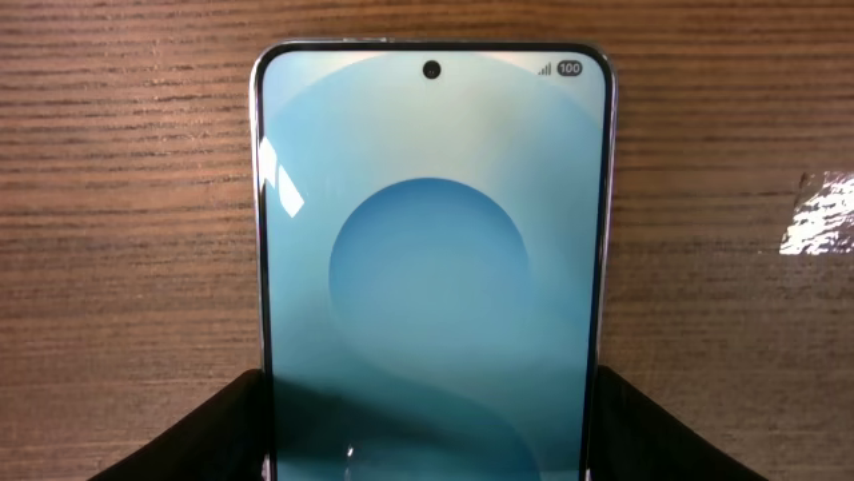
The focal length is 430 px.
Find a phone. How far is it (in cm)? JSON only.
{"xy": [434, 142], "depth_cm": 8.2}
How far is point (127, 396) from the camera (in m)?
0.101
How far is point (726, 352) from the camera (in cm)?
9.8
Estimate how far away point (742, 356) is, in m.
0.098
